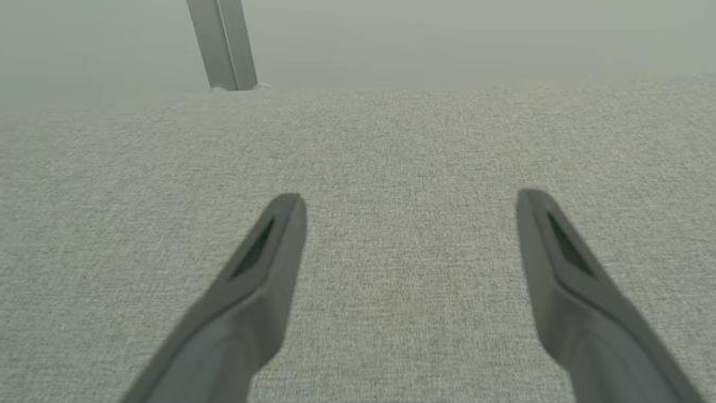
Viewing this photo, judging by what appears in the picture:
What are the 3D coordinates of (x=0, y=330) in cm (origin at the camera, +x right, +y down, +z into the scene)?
(-16.0, 5.8, 24.7)

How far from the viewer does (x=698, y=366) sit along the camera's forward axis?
20.4 centimetres

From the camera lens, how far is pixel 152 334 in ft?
0.78

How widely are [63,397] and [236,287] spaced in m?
0.18

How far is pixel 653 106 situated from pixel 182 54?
62.6 centimetres

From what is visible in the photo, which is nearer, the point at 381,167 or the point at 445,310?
the point at 445,310

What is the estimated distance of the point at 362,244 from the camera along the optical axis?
0.27m

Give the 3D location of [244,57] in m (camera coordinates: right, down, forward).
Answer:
(-0.162, -0.207, 0.758)

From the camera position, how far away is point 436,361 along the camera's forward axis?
215 millimetres

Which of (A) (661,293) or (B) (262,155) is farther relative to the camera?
(B) (262,155)

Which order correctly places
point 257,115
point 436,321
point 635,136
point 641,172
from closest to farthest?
1. point 436,321
2. point 641,172
3. point 635,136
4. point 257,115

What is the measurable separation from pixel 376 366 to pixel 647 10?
0.67m

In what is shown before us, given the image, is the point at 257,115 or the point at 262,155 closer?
the point at 262,155

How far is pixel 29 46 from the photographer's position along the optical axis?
774 mm

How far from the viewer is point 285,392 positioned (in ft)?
0.69

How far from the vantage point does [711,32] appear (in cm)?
67.5

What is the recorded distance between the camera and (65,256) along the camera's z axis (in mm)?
282

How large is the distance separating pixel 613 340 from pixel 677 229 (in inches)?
9.11

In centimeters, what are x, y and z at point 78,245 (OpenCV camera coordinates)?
(-14.6, 2.3, 28.7)

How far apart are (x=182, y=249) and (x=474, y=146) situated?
0.612ft

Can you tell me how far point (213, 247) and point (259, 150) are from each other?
0.10m

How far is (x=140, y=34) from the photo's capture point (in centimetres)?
75.0

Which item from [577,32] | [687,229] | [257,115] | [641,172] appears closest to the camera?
[687,229]
